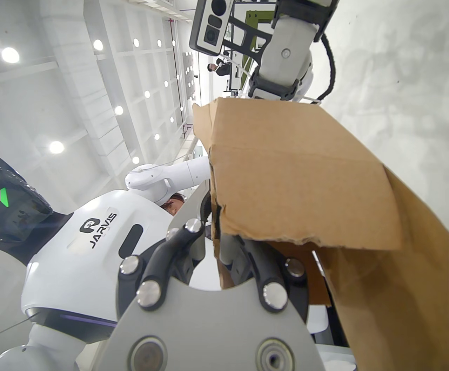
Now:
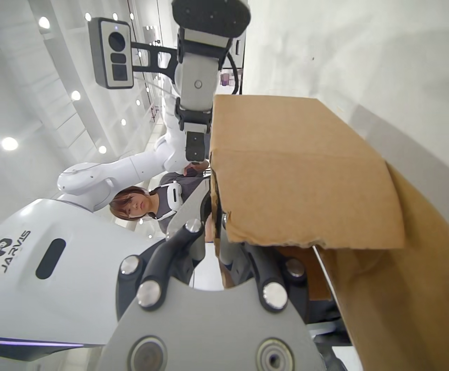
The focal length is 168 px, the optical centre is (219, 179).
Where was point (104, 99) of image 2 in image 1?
[142, 115]
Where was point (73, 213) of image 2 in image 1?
[147, 204]
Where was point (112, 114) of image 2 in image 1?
[148, 129]
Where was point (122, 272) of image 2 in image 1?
on the gripper
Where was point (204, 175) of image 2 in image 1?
hidden
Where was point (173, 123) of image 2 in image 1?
hidden
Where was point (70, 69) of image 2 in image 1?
[117, 87]
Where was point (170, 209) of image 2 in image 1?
hidden
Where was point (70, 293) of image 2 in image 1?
hidden
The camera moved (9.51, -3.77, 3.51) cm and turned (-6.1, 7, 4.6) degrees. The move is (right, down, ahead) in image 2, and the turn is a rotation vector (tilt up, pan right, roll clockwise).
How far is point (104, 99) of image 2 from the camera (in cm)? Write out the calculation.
In image 1: (142, 115)
Lens distortion: small
With the camera's turn undone = (142, 115) rotated by (6.1, -7, -4.6) degrees = (105, 96)
Parallax in y = 96 - 99 = -3 px, too small to triangulate
Depth by eye: about 509.0 cm
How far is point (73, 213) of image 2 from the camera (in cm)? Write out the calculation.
In image 1: (147, 204)
Lens distortion: too large to triangulate
Depth by eye: about 33.9 cm
